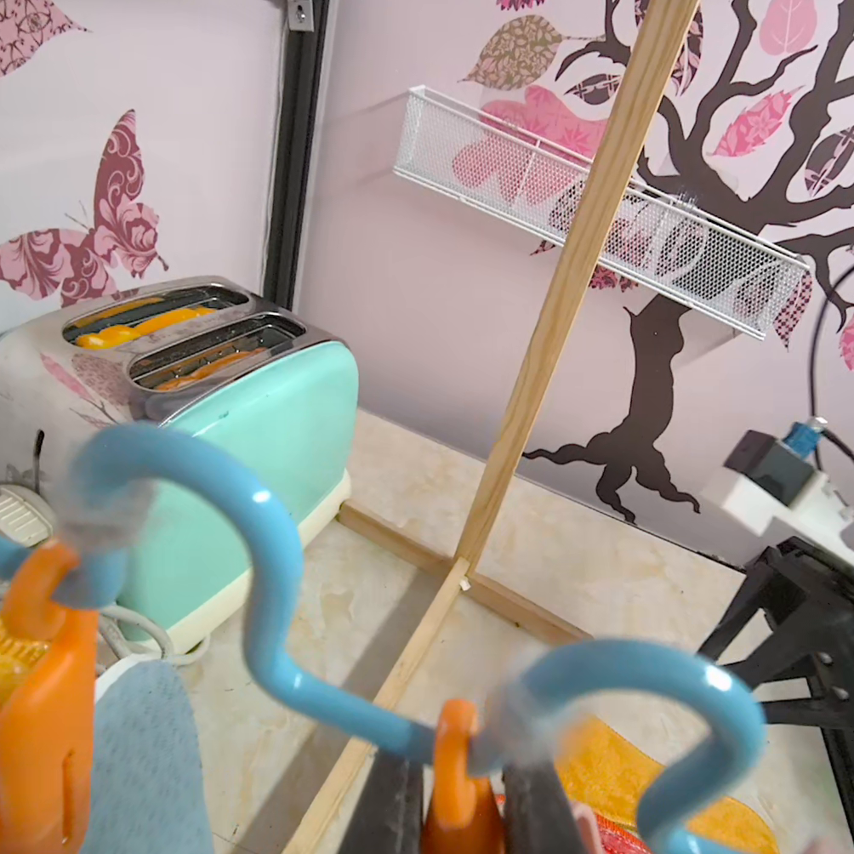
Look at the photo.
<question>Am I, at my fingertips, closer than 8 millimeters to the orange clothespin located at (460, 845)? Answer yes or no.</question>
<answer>No.</answer>
